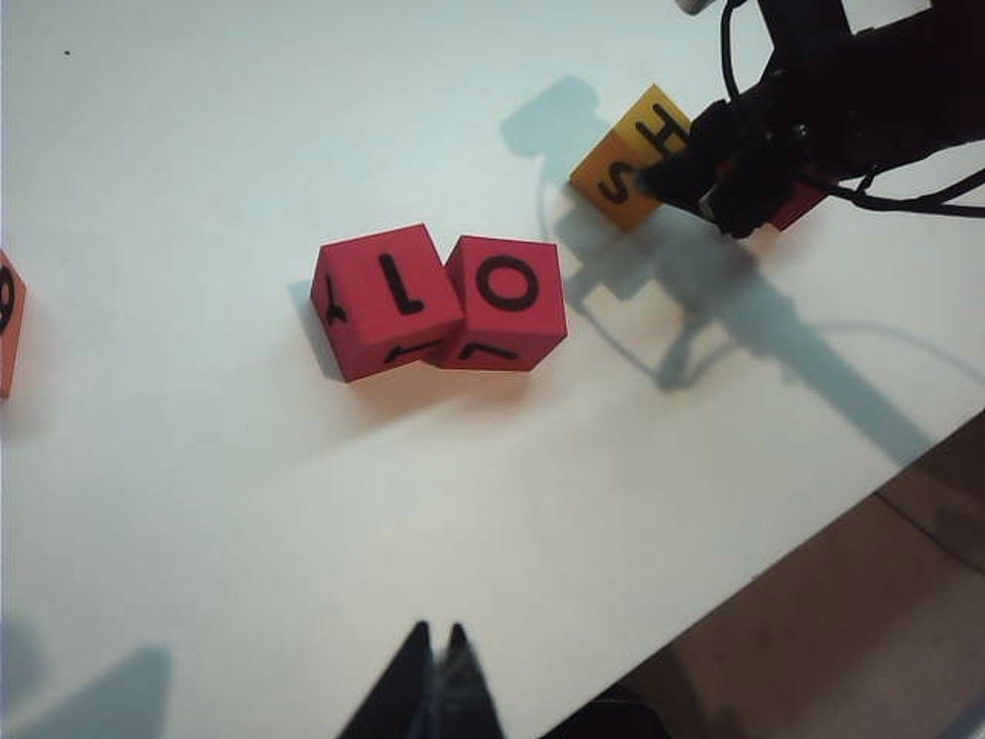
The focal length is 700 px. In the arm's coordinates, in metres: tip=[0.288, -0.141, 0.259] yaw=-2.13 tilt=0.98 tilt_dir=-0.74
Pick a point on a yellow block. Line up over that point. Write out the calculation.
Yellow block: at (631, 153)
Going straight down, the gripper lands at: (331, 690)
Error right in the picture ≈ 0.123 m
Error up in the picture ≈ 0.273 m
Picture right, in the arm's axes = (cos(yaw), sin(yaw)) = (cos(-2.13), sin(-2.13)) = (-0.531, -0.848)
Picture up, in the arm's axes = (-sin(yaw), cos(yaw)) = (0.848, -0.531)
Move = error right × picture right + error up × picture up = 0.123 × (-0.531, -0.848) + 0.273 × (0.848, -0.531) = (0.166, -0.249) m
Target = tip + move = (0.288, -0.141) + (0.166, -0.249) = (0.454, -0.390) m
Distance to move = √(0.166² + (-0.249)²) = 0.299 m
Lined up to begin with (within 0.02 m)? 0.299 ≥ 0.02, so no
